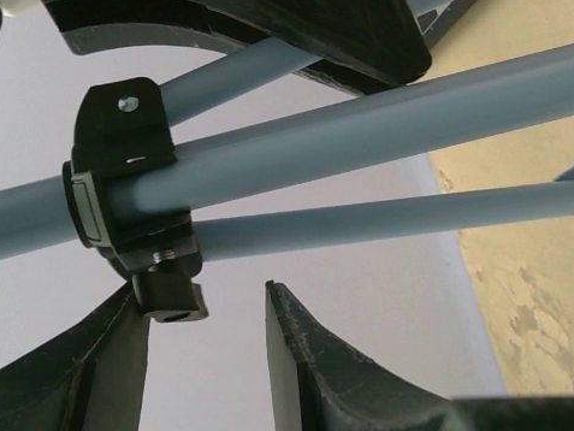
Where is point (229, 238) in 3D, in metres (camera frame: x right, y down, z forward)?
(-0.018, 0.007, 0.156)

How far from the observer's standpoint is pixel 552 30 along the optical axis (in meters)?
0.396

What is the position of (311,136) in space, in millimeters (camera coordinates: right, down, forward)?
(5, -19, 124)

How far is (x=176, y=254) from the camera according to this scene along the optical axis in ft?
0.443

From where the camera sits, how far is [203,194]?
122 mm

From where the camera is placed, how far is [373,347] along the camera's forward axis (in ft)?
2.060

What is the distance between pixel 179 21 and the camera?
175 millimetres

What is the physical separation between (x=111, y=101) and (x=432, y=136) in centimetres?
8.9

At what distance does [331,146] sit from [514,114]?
0.144ft

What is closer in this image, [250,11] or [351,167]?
[351,167]

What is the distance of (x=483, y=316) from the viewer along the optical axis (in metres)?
0.611

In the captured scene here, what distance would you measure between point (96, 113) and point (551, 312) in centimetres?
47.0

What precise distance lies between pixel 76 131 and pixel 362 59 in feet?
0.287

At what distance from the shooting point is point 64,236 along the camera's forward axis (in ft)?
0.447

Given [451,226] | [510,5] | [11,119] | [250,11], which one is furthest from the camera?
[11,119]

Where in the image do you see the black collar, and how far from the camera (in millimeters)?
(126, 182), 121 millimeters

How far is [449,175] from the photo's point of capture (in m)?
0.597

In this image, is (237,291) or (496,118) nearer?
(496,118)
